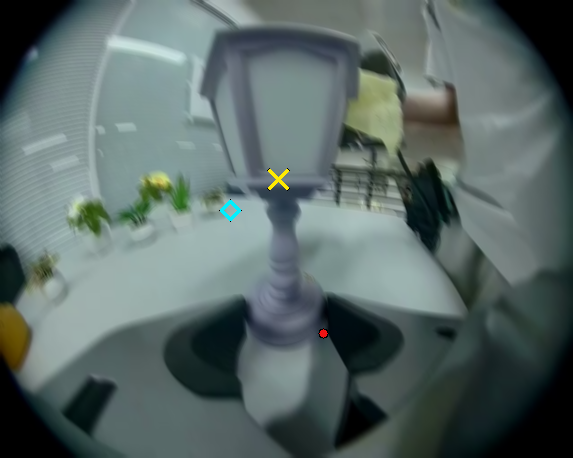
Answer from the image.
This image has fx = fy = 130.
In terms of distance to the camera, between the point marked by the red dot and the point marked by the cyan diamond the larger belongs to the point marked by the cyan diamond.
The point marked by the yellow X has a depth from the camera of 4.8 cm.
